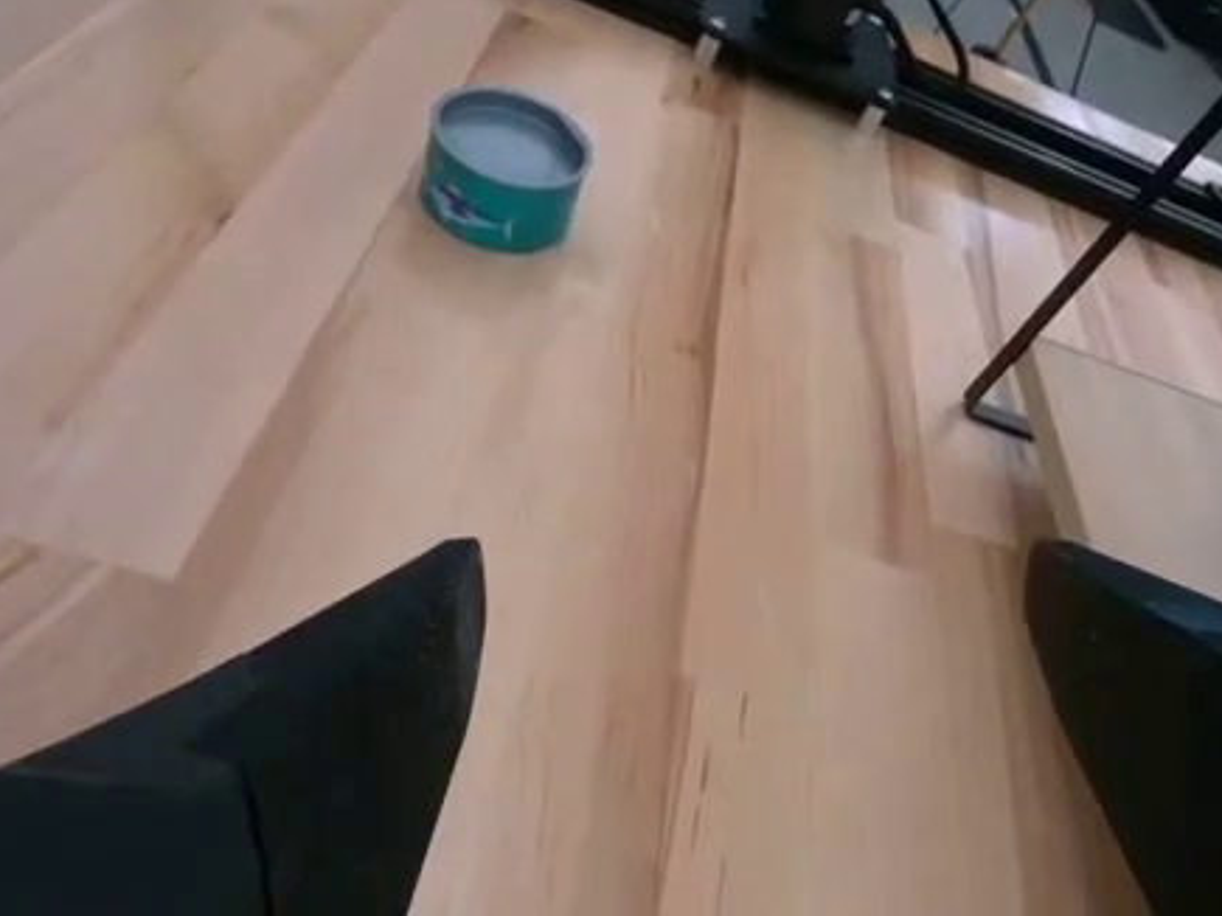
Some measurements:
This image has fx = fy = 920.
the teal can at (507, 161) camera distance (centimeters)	36
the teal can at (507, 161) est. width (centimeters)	6
